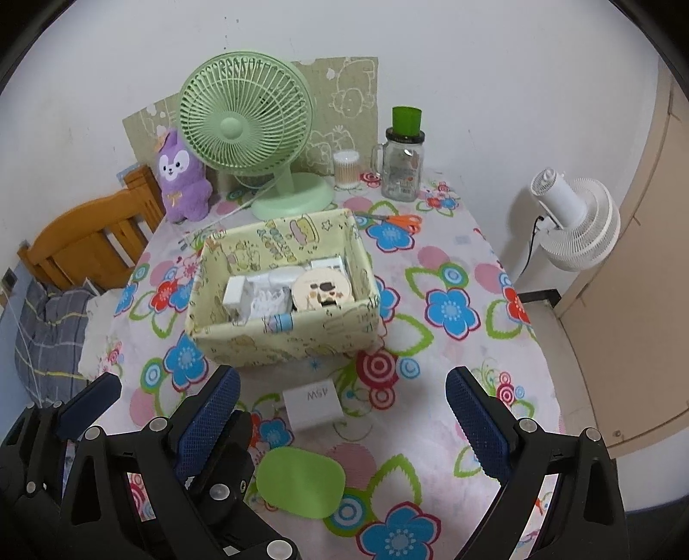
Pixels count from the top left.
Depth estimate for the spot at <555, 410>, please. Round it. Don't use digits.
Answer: Twenty-four centimetres
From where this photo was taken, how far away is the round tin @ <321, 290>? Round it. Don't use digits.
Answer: Thirty-two centimetres
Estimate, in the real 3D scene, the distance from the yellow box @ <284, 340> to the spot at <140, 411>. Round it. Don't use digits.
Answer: Twenty-six centimetres
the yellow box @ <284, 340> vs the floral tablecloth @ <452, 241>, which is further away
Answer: The floral tablecloth
